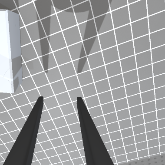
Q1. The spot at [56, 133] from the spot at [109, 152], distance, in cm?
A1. Around 8.8 centimeters

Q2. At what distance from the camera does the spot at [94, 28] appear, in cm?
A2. Around 12.5 centimeters

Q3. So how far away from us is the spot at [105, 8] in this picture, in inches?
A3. Around 4.7 inches

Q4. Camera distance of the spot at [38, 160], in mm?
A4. Around 185 millimeters

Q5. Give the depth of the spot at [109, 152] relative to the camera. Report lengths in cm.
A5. Around 19.8 centimeters

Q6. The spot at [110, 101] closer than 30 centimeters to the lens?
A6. Yes

